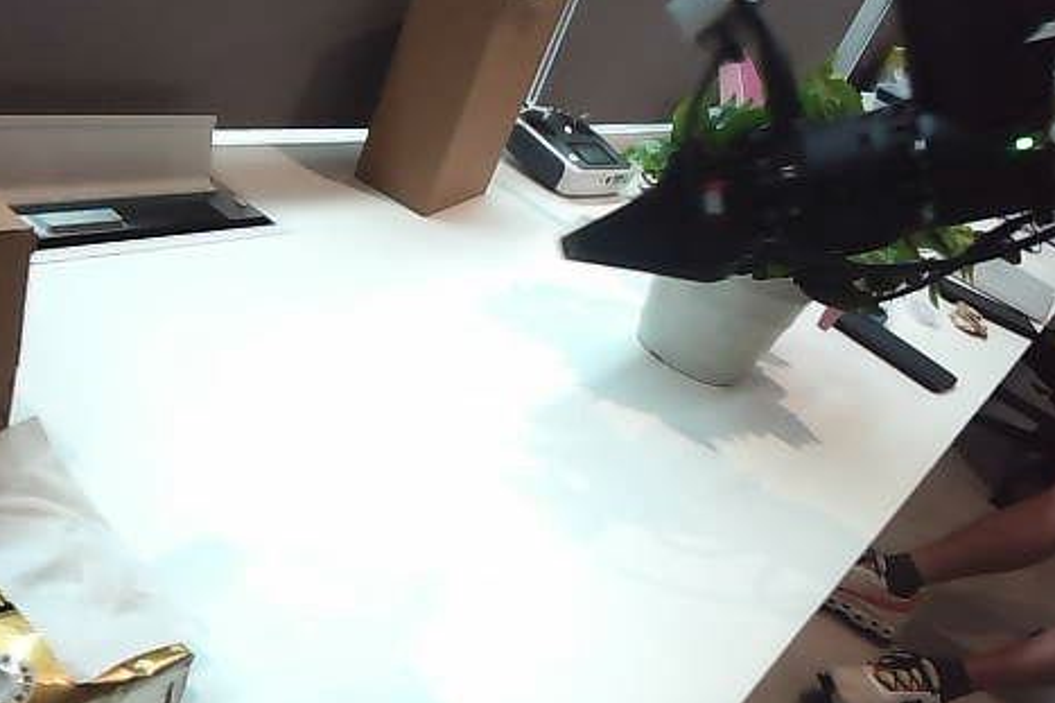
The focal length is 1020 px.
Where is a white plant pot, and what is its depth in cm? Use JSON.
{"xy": [710, 328], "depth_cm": 95.4}
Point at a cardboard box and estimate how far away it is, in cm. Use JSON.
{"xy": [484, 12], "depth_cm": 97.4}
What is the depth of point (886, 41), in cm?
241.6
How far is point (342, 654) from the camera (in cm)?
53.2
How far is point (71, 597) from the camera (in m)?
0.42
